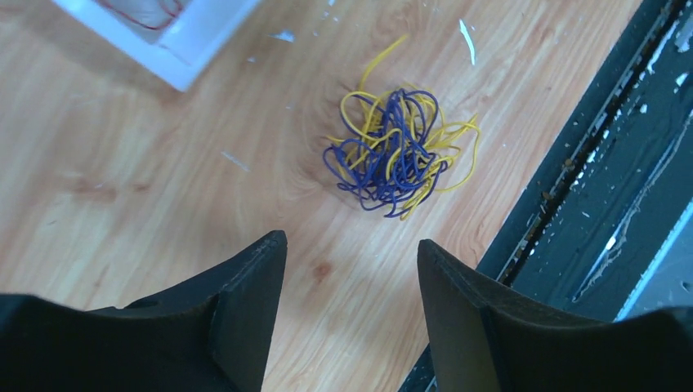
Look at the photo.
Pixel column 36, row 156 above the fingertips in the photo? yes
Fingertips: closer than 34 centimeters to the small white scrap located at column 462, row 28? yes
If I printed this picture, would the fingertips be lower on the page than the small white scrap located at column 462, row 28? yes
